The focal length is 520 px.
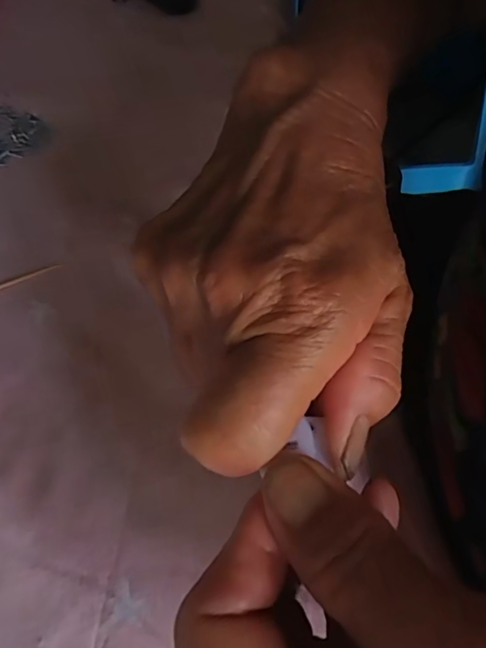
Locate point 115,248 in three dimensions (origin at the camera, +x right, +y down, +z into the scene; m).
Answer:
(-0.065, -0.042, 0.283)

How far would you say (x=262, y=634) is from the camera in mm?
123

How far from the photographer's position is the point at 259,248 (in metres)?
0.138

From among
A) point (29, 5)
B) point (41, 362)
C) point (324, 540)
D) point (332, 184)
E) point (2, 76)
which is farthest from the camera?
point (29, 5)

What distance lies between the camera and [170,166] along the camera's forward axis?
1.025ft

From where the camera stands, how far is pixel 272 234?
0.142m

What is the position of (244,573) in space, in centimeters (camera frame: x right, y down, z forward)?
(0.2, 5.7, 12.9)

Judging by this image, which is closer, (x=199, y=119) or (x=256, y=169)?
(x=256, y=169)

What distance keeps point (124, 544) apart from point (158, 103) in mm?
267

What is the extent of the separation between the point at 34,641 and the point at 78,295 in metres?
0.143

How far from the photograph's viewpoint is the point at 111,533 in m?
0.218

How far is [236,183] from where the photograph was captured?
6.22 inches

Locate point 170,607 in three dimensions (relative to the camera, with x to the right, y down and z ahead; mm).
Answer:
(-24, 100, 203)

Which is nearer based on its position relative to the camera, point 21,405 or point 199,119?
point 21,405

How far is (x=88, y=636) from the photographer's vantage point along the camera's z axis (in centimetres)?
20.4

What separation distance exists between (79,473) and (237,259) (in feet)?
0.443

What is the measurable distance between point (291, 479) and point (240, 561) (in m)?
0.021

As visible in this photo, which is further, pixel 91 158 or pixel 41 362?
pixel 91 158

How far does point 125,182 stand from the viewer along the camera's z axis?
30.6 centimetres

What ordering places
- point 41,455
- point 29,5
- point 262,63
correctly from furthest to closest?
point 29,5
point 41,455
point 262,63

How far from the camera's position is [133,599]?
207 millimetres

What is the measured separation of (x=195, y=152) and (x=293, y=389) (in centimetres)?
22.6
